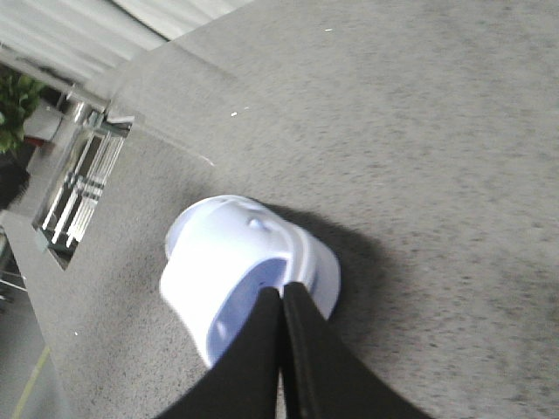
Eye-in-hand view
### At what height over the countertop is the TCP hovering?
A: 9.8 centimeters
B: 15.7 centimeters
B

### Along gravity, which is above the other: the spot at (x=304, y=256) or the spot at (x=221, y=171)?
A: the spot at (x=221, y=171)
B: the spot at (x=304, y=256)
B

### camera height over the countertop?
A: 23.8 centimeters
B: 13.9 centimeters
A

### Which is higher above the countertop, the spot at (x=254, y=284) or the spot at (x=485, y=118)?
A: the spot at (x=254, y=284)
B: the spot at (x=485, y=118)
A

